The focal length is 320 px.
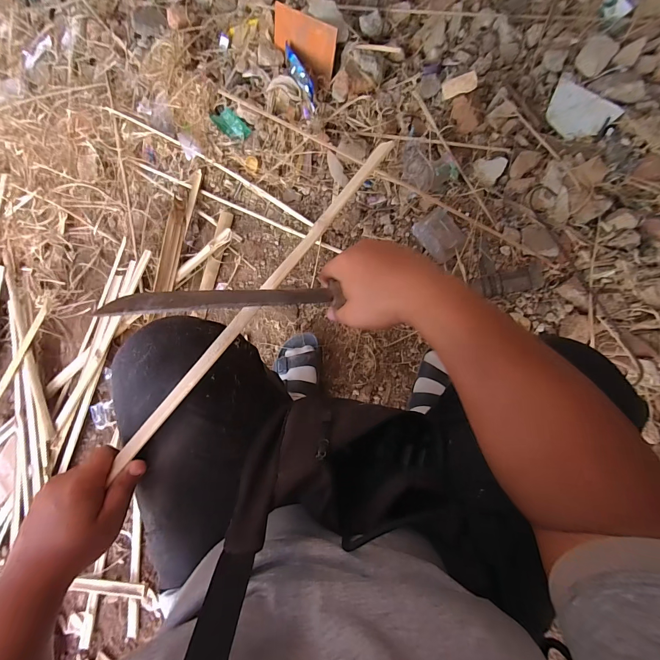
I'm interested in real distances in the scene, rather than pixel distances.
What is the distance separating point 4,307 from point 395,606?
1186mm

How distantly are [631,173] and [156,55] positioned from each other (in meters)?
1.269

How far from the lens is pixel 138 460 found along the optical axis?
1.104 feet

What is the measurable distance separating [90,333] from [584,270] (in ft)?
4.052

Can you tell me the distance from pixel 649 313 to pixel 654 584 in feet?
2.325

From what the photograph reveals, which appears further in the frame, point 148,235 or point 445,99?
point 148,235

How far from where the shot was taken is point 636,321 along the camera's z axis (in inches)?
26.64

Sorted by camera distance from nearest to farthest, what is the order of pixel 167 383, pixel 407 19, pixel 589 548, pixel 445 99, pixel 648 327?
1. pixel 589 548
2. pixel 167 383
3. pixel 648 327
4. pixel 445 99
5. pixel 407 19

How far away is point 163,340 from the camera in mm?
364

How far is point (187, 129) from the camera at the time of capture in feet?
2.940

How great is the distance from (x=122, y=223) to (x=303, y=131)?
23.26 inches

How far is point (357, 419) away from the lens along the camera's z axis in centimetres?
34.3

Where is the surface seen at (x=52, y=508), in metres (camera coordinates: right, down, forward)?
(-0.261, 0.167, 0.302)

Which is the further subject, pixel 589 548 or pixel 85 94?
pixel 85 94

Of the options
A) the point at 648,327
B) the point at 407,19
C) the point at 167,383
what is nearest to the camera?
the point at 167,383

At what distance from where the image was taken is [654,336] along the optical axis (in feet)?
2.153

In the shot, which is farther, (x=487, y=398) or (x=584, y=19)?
(x=584, y=19)

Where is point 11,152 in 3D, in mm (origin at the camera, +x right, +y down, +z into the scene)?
(-940, -523, 946)

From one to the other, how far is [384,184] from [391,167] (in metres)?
0.048

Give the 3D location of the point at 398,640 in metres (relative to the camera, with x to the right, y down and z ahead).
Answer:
(0.044, 0.198, 0.205)

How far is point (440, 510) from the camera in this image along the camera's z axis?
32.7 cm

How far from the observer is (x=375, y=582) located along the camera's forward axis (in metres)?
0.242

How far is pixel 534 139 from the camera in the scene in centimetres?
80.1
